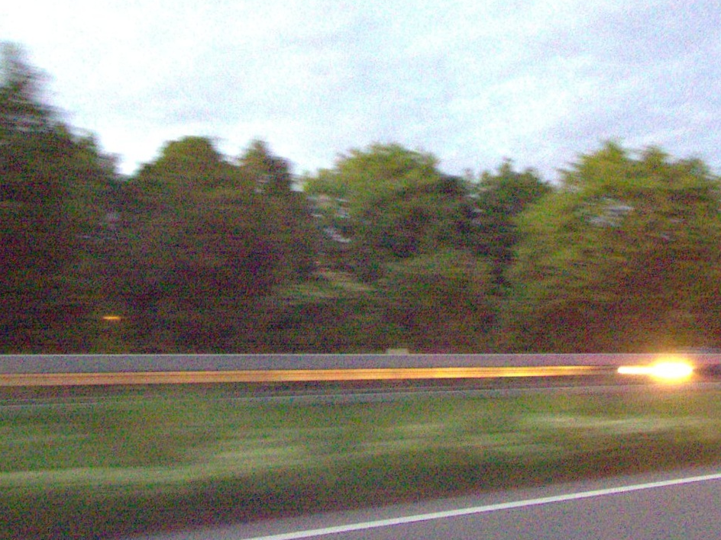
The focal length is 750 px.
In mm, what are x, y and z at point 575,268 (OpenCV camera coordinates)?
(8665, -15, 31250)

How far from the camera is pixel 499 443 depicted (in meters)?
7.38

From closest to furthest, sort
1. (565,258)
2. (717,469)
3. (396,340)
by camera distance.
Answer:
(717,469) < (396,340) < (565,258)

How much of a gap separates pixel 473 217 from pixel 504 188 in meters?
2.70

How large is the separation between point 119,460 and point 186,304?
15.7 m

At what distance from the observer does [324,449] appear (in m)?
7.13

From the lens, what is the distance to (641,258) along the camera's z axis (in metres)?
31.8

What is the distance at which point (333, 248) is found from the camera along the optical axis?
1710 inches

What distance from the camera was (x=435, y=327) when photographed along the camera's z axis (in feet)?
91.7

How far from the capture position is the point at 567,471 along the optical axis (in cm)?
755

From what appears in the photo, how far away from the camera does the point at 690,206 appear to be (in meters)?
31.6

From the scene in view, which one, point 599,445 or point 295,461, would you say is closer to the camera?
point 295,461

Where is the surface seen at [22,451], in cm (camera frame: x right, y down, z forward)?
(-273, 141, 582)

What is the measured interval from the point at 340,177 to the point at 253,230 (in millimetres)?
27233

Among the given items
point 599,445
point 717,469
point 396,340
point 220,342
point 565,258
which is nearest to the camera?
point 599,445

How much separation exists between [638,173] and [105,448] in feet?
94.4

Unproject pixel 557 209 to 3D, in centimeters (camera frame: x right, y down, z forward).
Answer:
(804, -234, 3193)

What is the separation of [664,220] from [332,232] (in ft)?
64.9

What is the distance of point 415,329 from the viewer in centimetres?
2806

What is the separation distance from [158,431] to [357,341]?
19.4 meters

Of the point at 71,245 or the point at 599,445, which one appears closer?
the point at 599,445

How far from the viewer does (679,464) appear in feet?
28.0

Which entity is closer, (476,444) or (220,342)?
(476,444)
